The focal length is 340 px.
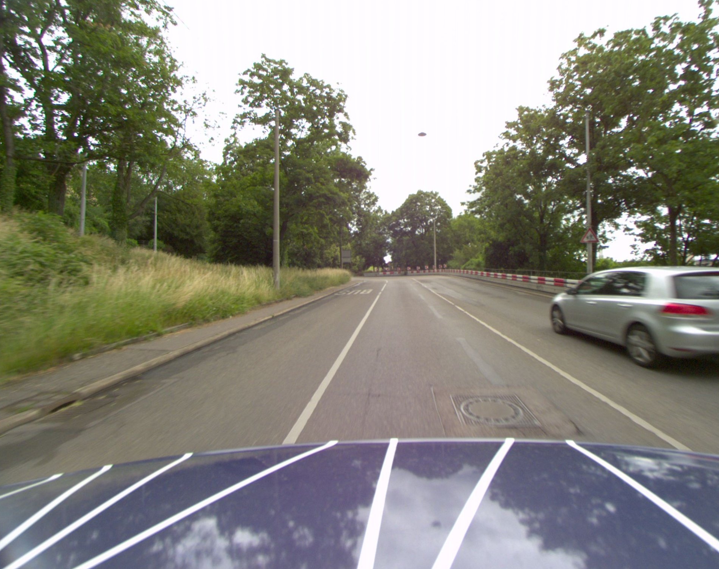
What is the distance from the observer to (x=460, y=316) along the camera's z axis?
1140 cm

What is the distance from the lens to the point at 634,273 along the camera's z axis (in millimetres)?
15140

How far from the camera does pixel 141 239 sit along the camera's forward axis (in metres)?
81.6

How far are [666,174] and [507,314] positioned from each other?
7.69 metres

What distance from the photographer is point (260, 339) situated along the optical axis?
30.0 ft

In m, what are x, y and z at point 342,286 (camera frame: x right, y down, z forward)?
(-1.31, 0.09, 31.48)

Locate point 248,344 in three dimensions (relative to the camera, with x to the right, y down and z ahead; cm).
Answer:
(-260, 142, 870)

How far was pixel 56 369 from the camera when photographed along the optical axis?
6.34 meters

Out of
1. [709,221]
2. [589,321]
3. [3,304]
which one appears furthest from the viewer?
[709,221]

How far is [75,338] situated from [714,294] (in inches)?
388

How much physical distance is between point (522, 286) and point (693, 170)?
361 inches

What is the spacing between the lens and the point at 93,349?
6.85 meters

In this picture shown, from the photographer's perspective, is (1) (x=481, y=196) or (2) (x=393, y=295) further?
(1) (x=481, y=196)

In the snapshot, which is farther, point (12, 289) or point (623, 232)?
point (623, 232)

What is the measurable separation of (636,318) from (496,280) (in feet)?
67.5

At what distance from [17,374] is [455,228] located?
231 feet

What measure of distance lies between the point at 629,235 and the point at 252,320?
28.6m

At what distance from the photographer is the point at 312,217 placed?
2785 cm

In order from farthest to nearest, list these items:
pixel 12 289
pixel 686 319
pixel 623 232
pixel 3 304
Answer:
pixel 623 232
pixel 12 289
pixel 3 304
pixel 686 319

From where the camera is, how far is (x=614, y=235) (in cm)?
2376

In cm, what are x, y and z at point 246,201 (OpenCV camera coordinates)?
(-739, -562, 2373)

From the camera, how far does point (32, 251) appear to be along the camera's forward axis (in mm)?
10037

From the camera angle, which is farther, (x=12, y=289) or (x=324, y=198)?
(x=324, y=198)
